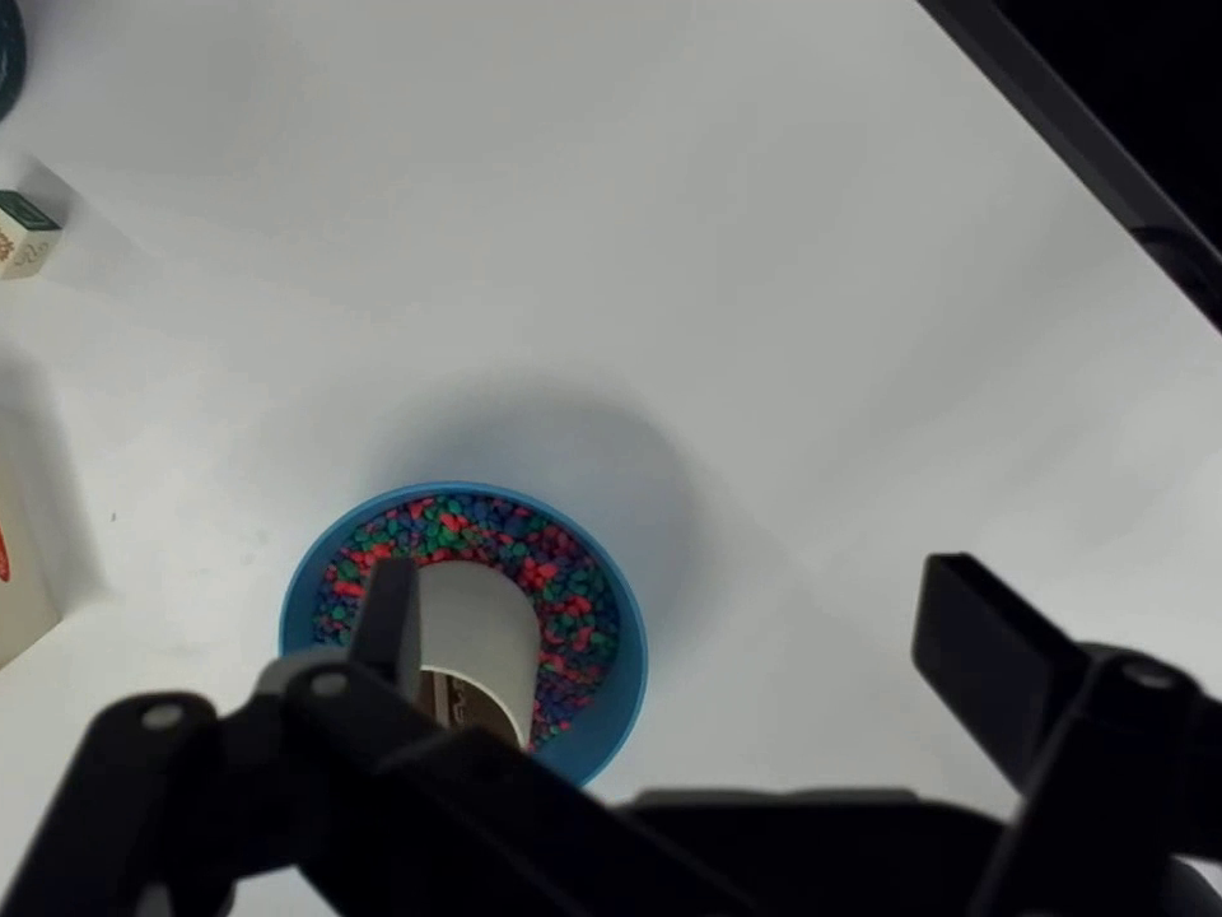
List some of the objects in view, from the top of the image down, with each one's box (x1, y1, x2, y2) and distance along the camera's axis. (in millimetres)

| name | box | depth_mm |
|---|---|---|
| blue bowl | [280, 481, 648, 786] | 454 |
| white cylindrical container | [419, 562, 541, 750] | 381 |

